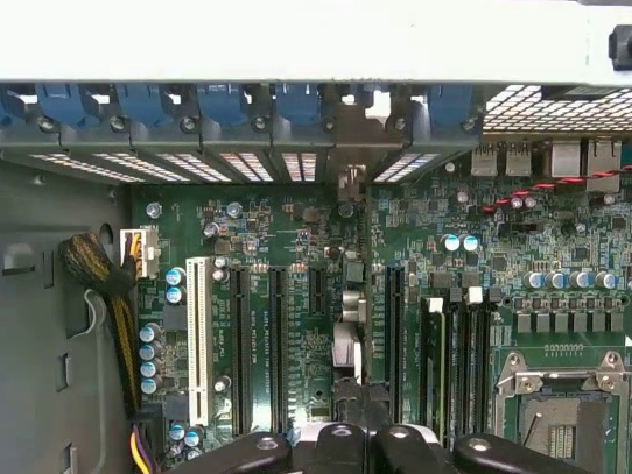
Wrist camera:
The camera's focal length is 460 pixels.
What distance separates the surface at (232, 34) from the camera, in centimetres? No need to be exact. Answer in JSON. -> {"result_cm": 9}
Is the surface at (266, 18) nearer to the camera than the surface at (612, 297), or the other way round? Answer in JSON. -> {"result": "surface at (266, 18)"}
How far does the surface at (137, 434) lie from the point of view of this shot, in centimetres? No need to be exact. Answer in JSON. -> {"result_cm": 22}
What's the range from the camera to the surface at (117, 195), in centimetres? No need to be exact. Answer in JSON. -> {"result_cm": 23}
So how far away from us is the surface at (435, 263) in this picture, in centimetres? No need to be exact. Answer in JSON. -> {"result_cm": 24}
Estimate depth: the surface at (222, 213). Use centimetres. No need to be exact. Answer in JSON. -> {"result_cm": 24}
Find the real distance, not the image one, between the surface at (612, 297) and the surface at (232, 34). Use centimetres. No need to be exact. Answer in JSON. -> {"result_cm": 25}
